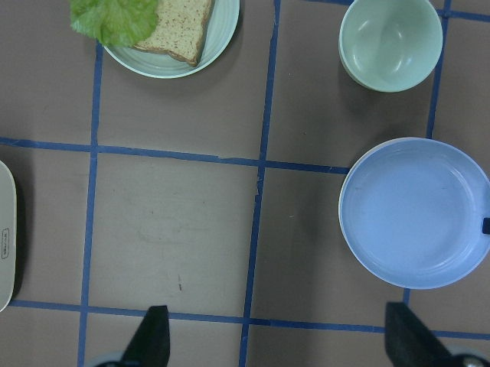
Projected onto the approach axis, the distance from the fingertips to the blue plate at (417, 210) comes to 36.5 cm.
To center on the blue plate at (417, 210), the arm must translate right.
